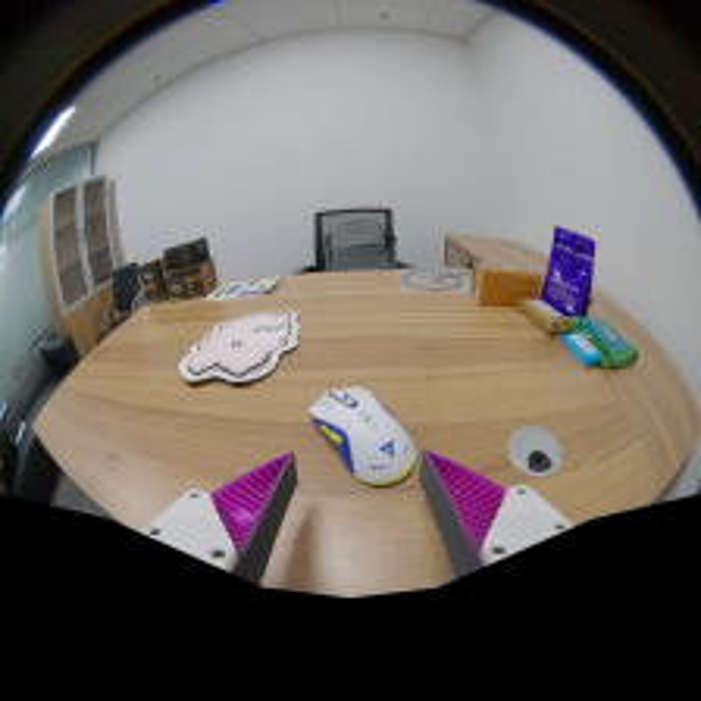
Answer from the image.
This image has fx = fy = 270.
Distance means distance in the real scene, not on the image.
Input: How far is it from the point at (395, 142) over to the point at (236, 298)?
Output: Looks like 1468 millimeters.
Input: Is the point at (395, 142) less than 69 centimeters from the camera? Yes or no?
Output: no
